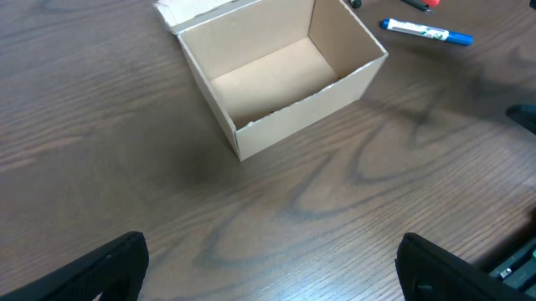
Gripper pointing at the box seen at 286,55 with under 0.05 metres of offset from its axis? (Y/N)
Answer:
Y.
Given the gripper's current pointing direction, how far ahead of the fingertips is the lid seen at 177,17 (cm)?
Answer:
38.2 centimetres ahead.
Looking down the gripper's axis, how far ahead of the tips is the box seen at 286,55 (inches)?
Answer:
14.1 inches in the pointing direction.
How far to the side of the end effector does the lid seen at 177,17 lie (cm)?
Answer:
Should be 13.9 centimetres left.
